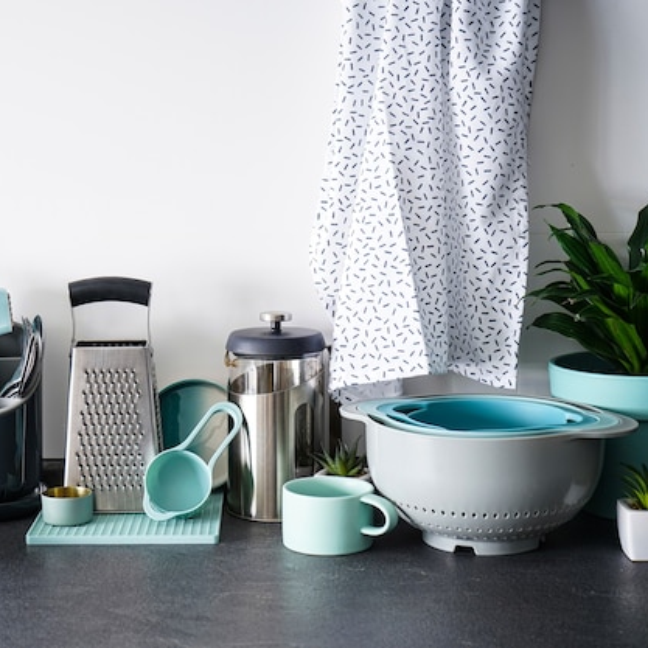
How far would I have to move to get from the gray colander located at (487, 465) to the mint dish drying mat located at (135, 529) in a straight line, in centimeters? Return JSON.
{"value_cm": 38.2}

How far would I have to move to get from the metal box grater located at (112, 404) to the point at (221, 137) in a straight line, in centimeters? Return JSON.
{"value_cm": 33.6}

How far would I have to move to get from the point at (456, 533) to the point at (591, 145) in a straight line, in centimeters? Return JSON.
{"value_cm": 50.4}

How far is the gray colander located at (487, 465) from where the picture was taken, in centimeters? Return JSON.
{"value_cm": 166.0}

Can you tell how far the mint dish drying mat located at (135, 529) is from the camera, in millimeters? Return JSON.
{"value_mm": 1788}

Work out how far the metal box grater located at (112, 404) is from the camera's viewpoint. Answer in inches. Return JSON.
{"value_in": 72.5}

